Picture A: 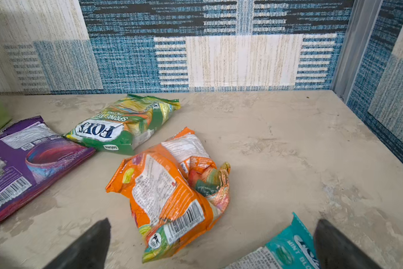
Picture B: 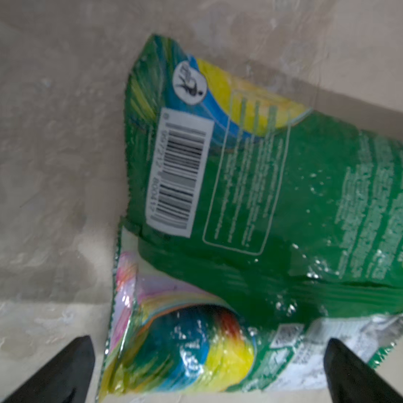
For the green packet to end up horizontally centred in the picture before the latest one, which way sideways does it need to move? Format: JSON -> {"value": "right"}
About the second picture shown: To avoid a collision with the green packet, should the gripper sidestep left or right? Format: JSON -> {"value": "left"}
